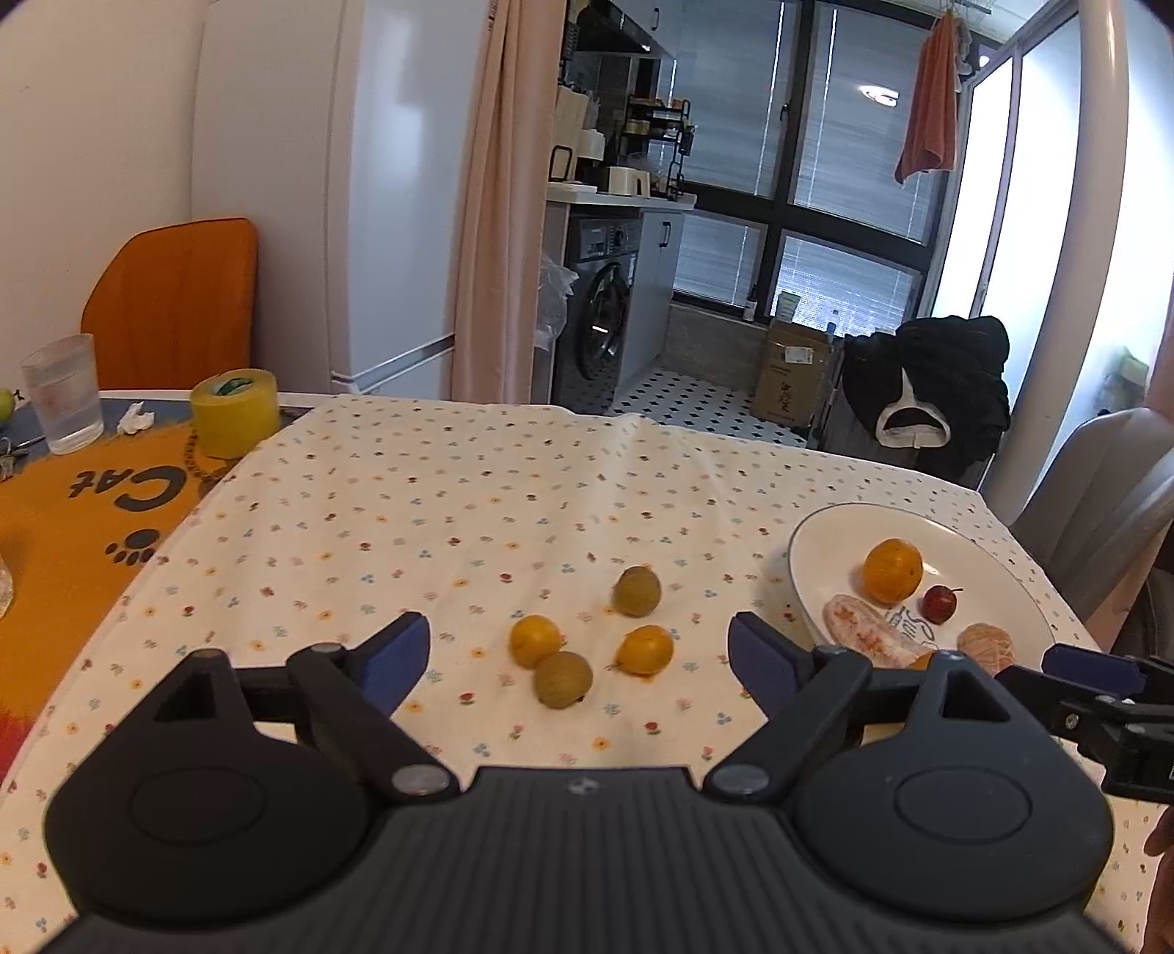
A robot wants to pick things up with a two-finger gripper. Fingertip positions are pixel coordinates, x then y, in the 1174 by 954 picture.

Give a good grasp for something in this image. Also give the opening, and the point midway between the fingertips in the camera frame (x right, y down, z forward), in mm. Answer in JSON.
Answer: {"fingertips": [[594, 578], [678, 625]], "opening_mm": 56, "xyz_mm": [30, 62, 299]}

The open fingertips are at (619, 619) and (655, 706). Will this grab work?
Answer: Yes

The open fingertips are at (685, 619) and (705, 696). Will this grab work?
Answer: No

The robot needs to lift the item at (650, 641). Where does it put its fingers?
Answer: [[612, 628], [682, 688]]

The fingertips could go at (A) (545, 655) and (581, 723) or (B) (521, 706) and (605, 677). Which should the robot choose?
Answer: B

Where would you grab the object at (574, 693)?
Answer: [[505, 710], [614, 666]]

